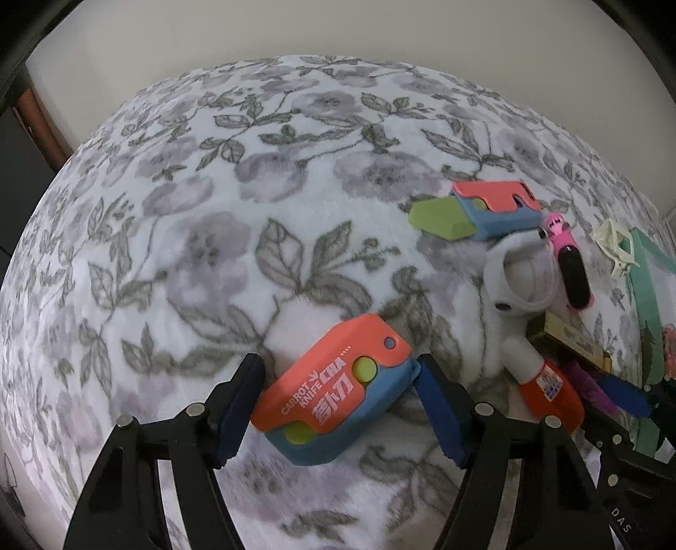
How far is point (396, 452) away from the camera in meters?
0.10

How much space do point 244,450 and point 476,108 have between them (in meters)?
0.39

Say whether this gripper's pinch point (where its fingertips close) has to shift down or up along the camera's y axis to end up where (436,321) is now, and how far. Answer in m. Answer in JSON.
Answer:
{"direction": "up", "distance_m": 0.019}

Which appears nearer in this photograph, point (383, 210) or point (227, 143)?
point (383, 210)

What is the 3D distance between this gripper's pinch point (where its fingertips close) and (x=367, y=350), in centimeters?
3.1

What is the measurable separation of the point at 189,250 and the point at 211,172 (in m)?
0.07

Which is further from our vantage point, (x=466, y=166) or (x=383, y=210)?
(x=466, y=166)

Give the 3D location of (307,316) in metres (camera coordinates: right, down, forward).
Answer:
(-0.015, 0.013, 0.131)

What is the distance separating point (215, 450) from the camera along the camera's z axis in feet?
0.20

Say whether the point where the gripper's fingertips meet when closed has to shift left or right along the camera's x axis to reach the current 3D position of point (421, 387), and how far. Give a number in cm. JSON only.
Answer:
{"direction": "right", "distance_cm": 3.7}

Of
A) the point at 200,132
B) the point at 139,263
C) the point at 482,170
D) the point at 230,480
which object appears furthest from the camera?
the point at 200,132

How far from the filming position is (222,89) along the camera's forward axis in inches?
9.65

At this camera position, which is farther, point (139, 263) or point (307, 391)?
point (139, 263)

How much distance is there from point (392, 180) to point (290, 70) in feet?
0.87

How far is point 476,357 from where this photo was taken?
121 millimetres

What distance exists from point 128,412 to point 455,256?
222 millimetres

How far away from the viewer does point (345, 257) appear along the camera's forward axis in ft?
0.47

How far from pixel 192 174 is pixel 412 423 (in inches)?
9.12

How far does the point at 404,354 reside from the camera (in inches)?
4.10

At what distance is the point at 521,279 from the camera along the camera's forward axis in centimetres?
13.8

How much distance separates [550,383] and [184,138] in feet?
1.16

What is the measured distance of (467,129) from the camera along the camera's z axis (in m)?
0.20

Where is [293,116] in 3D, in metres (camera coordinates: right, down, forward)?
(-0.040, -0.164, 0.202)

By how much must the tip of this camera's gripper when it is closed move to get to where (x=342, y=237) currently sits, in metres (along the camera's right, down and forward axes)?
(0.004, -0.065, 0.017)

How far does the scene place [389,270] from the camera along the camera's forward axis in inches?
5.51

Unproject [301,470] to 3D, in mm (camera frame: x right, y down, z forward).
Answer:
(-17, 85, 102)

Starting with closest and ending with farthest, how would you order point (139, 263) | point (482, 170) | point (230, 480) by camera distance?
point (230, 480)
point (139, 263)
point (482, 170)
